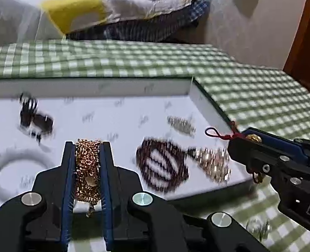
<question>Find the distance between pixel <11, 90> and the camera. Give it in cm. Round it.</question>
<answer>31 cm</answer>
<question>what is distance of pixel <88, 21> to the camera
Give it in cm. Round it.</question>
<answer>62 cm</answer>
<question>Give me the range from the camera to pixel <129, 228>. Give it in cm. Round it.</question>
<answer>7 cm</answer>
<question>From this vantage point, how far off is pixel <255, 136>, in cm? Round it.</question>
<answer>18 cm</answer>
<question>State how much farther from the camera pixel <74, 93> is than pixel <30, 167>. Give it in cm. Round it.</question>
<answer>11 cm</answer>
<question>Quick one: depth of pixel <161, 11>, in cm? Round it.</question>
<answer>102 cm</answer>
